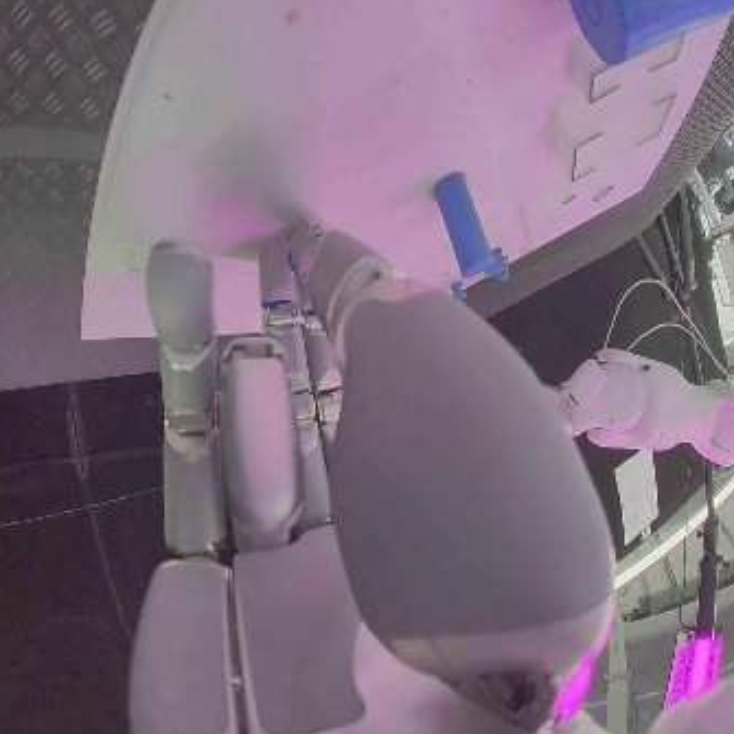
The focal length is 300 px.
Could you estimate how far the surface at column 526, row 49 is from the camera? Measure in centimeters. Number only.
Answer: 7.6
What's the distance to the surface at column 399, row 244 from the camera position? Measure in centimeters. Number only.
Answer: 18.9
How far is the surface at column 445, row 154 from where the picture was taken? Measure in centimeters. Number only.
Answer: 12.4
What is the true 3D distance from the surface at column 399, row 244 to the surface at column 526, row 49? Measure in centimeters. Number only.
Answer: 12.3
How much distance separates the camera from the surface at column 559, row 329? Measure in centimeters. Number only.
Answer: 67.8
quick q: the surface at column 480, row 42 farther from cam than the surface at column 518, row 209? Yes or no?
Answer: no
